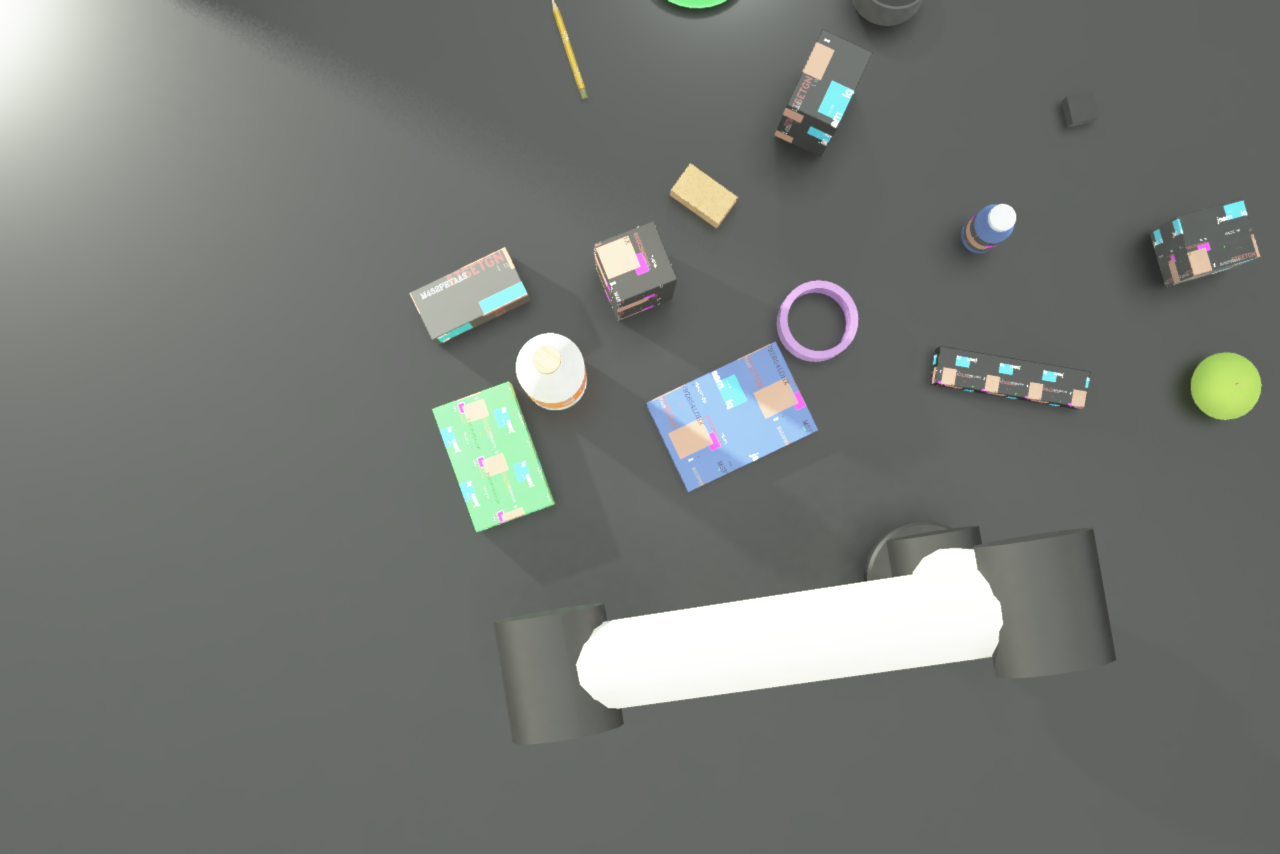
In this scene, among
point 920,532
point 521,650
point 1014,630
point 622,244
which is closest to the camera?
point 1014,630

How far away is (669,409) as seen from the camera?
2.258 metres

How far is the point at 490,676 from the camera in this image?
226.3 centimetres

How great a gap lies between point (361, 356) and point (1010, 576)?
955mm

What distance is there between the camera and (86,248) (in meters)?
2.281

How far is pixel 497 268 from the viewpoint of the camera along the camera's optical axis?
2216 millimetres

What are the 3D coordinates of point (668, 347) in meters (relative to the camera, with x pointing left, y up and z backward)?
(-0.035, 0.097, -2.284)

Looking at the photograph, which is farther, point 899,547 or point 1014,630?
point 899,547

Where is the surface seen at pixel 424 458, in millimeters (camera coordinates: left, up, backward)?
(262, -38, -2274)

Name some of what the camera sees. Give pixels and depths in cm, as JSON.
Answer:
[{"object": "box", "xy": [703, 195], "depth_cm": 225.5}]

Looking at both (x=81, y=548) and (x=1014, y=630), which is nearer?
(x=1014, y=630)

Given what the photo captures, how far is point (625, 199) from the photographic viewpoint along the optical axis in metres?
2.292

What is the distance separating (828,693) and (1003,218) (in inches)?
23.79

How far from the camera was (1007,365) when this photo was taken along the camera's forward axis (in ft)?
7.383

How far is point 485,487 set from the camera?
2.212m

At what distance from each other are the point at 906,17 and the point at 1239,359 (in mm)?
574

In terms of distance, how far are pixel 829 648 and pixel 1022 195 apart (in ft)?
2.756

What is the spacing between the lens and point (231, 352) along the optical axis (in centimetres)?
227.7
